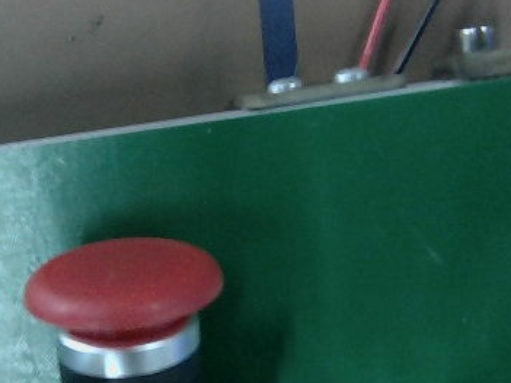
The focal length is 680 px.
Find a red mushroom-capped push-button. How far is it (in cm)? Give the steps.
Pixel: (115, 293)
Endpoints: (28, 308), (222, 275)
Size in the image = sqrt((222 - 28)**2 + (308 - 275)**2) = 197 px
Physical size ~ 4.0 cm
Depth = focal length * physical size / size in the image = 680 * 4.0 / 197 = 13.8 cm
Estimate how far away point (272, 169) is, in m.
0.148
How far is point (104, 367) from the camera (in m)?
0.132
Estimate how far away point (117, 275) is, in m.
0.135
